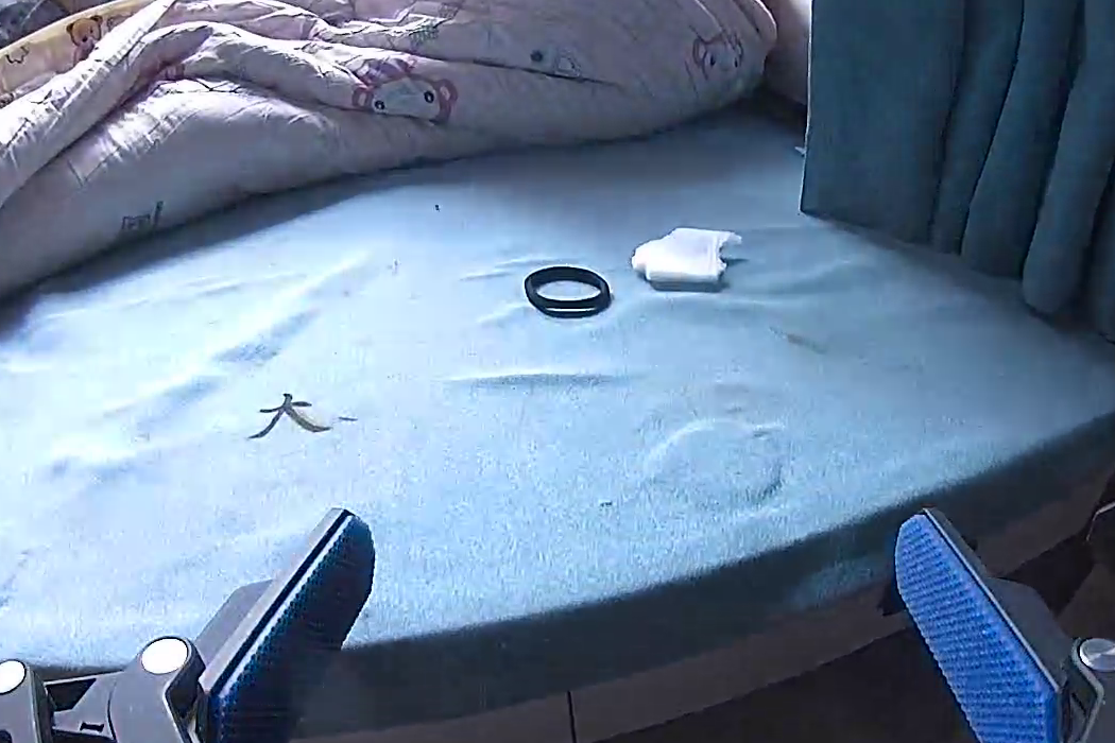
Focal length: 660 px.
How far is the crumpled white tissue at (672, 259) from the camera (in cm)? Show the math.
Actual size ≈ 6.4 cm
Edges: (632, 256), (726, 263)
Apparent size = √((726 − 632)² + (263 − 256)²) = 94 px
Distance = focal length × actual size / apparent size = 660 × 6.4 / 94 = 44.9 cm
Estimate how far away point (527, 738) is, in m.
0.309
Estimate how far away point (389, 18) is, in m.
0.640
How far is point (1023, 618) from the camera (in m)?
0.076
